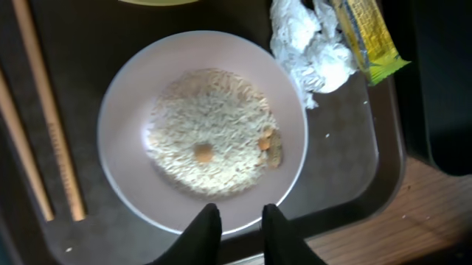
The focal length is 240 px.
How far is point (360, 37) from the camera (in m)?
0.150
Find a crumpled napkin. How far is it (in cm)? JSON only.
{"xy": [310, 44], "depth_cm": 16.4}
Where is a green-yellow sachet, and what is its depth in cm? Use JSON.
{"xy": [366, 37], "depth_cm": 14.8}
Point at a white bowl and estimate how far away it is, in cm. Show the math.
Position in the image: (121, 110)
Opposite edges: (97, 126), (306, 138)
Apparent size = √((306 − 97)² + (138 − 126)²) = 209 px
Physical size ≈ 11.9 cm
Depth = focal length × physical size ÷ apparent size = 240 × 11.9 ÷ 209 = 13.7 cm
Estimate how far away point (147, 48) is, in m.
0.126
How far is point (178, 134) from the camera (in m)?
0.166
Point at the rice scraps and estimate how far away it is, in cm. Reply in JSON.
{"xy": [210, 132], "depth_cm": 16.6}
